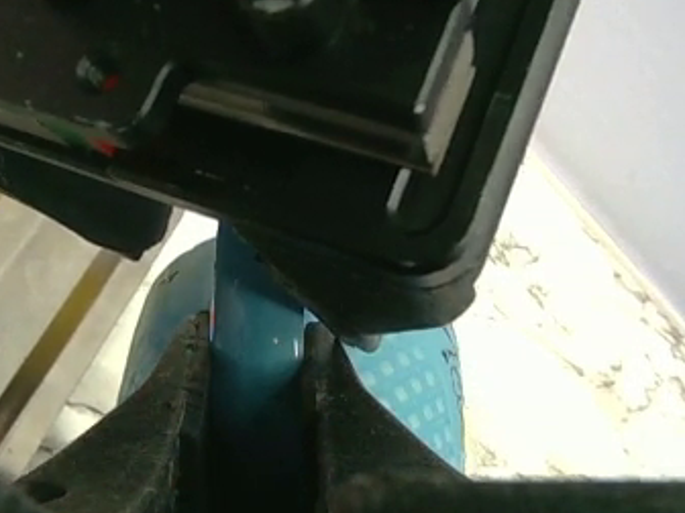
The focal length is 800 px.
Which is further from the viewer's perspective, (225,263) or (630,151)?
(630,151)

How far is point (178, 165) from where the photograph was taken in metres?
0.07

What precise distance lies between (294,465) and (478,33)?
0.07 metres

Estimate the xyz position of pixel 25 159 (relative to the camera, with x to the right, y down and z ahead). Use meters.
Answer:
(-0.044, -0.014, 0.110)

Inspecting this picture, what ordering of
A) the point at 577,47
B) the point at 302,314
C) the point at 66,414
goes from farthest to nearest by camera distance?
the point at 577,47, the point at 66,414, the point at 302,314

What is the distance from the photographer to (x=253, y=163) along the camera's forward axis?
0.214ft

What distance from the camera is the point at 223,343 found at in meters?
0.12

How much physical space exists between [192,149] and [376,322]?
0.04m

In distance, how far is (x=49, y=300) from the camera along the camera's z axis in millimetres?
308

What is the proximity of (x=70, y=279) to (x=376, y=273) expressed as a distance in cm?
27.5

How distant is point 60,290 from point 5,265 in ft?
0.08

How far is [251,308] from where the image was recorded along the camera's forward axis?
0.406ft

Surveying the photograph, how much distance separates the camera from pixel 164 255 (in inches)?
13.85

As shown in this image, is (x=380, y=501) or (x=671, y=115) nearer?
(x=380, y=501)

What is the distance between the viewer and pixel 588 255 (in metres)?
0.61

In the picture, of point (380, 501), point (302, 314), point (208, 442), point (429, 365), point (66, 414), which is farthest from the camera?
point (66, 414)

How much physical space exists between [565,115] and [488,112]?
1.857 feet

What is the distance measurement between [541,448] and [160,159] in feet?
1.50

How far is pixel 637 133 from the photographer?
1.941 feet

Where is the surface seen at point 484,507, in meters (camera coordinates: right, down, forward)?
(0.006, 0.011, 0.034)

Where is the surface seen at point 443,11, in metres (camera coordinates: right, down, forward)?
(0.007, -0.016, 0.052)

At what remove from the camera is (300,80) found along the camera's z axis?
0.05 metres

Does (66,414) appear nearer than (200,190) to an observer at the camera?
No
